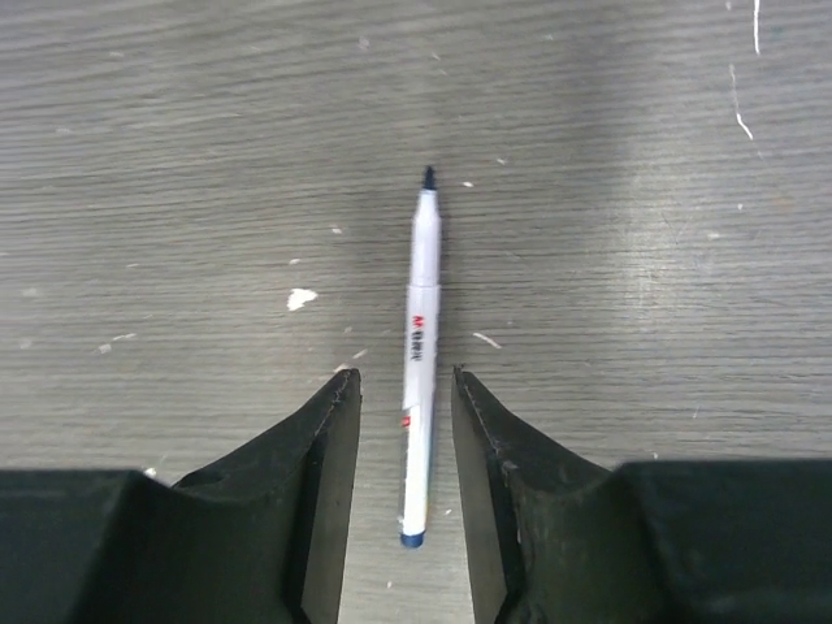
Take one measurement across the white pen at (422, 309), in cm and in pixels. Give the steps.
Real size ≈ 13.4 cm
Opposite edges: (409, 546), (430, 167)
Apparent size = sqrt((430 - 409)^2 + (546 - 167)^2) = 380 px
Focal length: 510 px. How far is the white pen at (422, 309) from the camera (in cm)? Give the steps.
Depth = focal length * real size / apparent size = 510 * 13.4 / 380 = 18.0 cm
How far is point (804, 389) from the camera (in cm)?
15.9
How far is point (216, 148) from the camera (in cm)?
16.4
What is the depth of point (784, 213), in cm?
14.5
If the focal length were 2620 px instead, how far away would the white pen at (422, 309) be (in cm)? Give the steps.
Depth = focal length * real size / apparent size = 2620 * 13.4 / 380 = 92.4 cm
